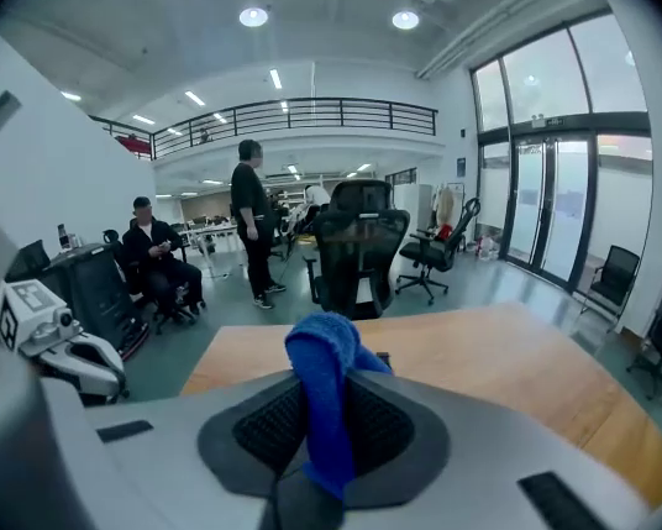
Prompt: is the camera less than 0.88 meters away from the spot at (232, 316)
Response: No.

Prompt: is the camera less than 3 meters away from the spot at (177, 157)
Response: No.

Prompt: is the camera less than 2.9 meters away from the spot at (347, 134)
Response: No.

